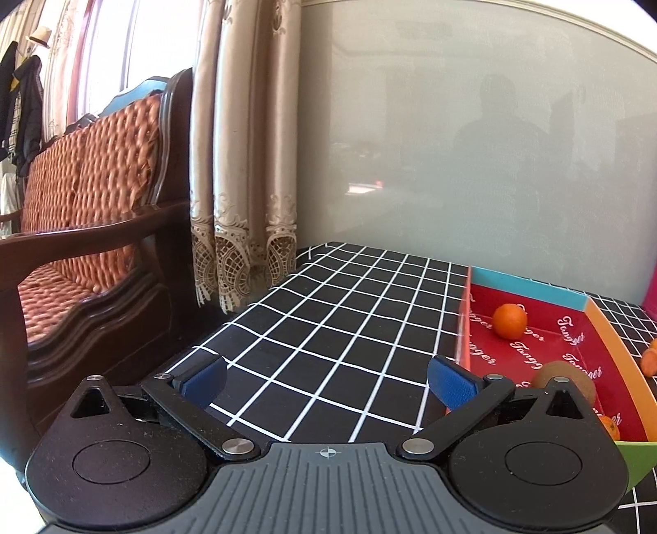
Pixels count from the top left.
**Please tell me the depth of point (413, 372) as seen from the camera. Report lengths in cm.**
24.6 cm

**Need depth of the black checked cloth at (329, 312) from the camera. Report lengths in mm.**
334 mm

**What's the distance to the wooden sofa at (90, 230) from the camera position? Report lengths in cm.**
38.3 cm

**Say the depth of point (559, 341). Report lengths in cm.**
28.2 cm

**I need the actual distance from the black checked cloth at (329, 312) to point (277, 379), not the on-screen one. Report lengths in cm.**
11.8 cm

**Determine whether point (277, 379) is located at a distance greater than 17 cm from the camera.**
yes

